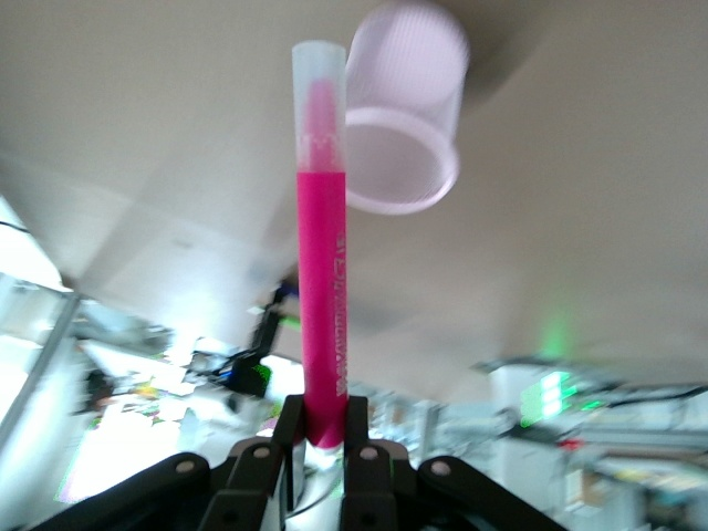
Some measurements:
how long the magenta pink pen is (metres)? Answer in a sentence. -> The estimate for the length of the magenta pink pen is 0.143m.
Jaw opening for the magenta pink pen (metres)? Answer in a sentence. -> The true width of the magenta pink pen is 0.015m.
